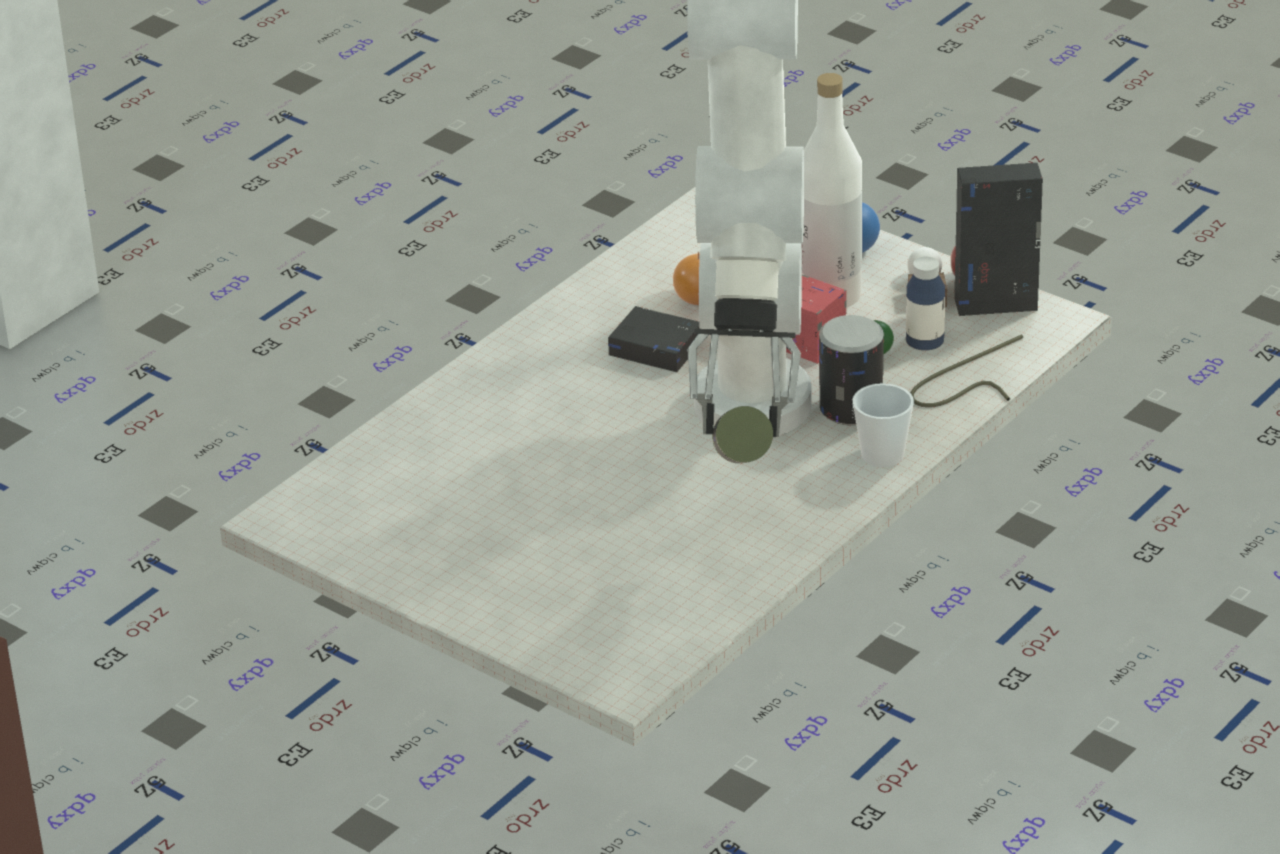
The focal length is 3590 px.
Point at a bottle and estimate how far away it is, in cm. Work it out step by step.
Position in the image: (925, 306)
Opposite edges: (925, 257), (925, 350)
Apparent size = 350 - 257 = 93 px
Physical size ~ 11.7 cm
Depth = focal length * physical size / apparent size = 3590 * 11.7 / 93 = 451.6 cm
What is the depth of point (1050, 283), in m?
5.712
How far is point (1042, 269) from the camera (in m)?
5.745
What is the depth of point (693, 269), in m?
4.347
